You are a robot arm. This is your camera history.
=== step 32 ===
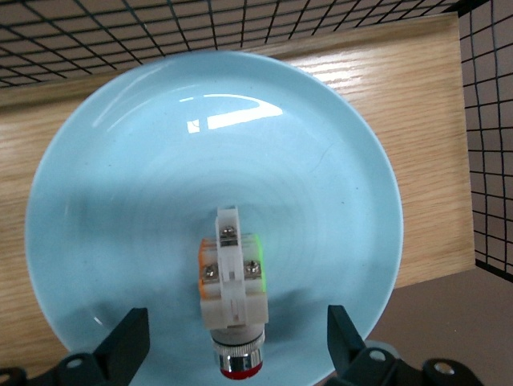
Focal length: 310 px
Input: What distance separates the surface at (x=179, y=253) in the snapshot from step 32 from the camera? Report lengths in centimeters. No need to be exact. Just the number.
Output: 17
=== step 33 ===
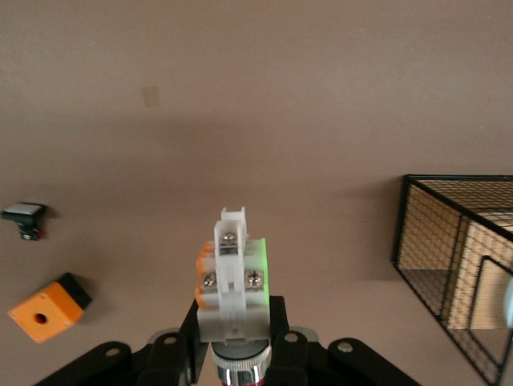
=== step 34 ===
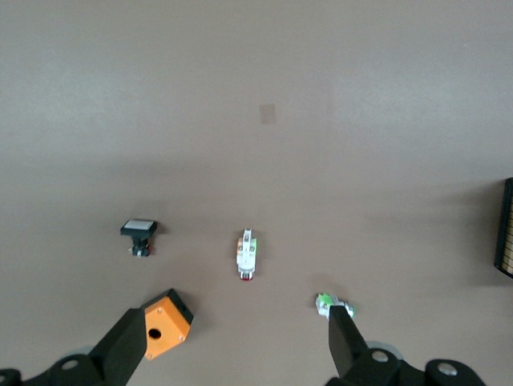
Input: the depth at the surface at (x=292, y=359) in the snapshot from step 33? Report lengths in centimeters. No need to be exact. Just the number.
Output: 10
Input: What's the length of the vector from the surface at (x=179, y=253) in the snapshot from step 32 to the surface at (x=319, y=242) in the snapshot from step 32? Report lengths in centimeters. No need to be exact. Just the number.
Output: 8
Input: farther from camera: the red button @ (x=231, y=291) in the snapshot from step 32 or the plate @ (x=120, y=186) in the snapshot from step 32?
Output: plate
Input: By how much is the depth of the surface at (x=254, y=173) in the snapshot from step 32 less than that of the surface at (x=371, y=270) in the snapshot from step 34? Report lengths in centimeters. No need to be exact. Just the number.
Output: 37
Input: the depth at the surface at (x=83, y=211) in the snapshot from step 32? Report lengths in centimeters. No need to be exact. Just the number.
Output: 16
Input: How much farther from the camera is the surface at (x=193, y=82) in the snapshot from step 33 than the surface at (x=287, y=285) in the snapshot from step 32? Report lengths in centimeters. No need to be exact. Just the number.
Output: 26
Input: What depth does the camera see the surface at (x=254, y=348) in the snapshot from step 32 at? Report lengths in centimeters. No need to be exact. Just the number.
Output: 15
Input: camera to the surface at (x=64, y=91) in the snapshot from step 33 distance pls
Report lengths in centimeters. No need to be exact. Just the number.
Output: 45
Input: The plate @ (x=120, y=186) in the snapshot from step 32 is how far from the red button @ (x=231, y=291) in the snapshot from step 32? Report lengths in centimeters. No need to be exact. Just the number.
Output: 8
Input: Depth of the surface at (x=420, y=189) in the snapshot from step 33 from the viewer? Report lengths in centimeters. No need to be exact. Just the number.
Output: 44
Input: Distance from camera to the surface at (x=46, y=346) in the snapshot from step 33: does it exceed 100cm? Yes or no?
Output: no
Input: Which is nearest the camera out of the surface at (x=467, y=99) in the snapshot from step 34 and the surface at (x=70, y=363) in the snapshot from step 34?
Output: surface at (x=70, y=363) in the snapshot from step 34
